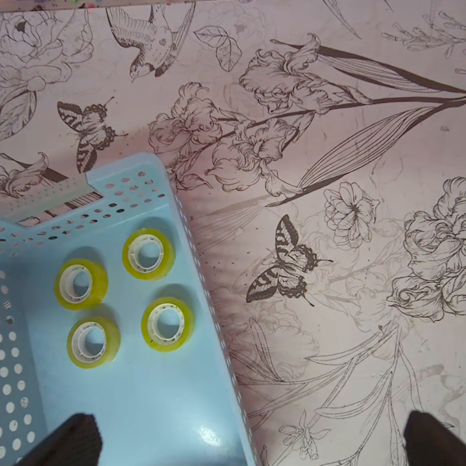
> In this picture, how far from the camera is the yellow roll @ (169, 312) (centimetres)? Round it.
33
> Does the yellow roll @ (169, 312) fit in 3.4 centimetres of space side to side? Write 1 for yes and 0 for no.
0
